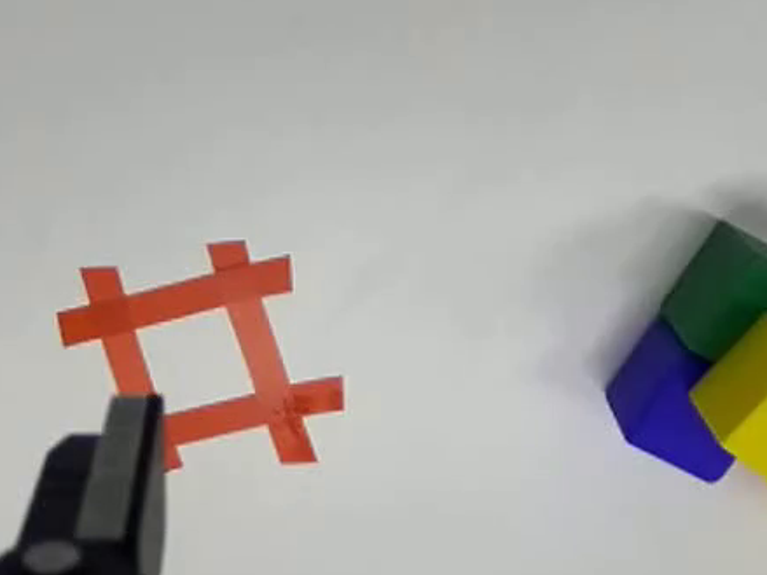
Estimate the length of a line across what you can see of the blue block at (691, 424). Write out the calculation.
Real span ~ 6.2 cm
Opposite edges: (626, 362), (731, 462)
Span in the image = sqrt((731 - 626)**2 + (462 - 362)**2) = 145 px
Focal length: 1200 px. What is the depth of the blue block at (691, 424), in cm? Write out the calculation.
Depth = focal length * real span / span in the image = 1200 * 6.2 / 145 = 51.3 cm
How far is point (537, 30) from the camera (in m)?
0.53
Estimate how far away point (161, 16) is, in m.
0.54
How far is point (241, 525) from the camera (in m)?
0.62
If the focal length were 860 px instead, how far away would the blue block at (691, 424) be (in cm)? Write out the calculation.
Depth = focal length * real span / span in the image = 860 * 6.2 / 145 = 36.8 cm
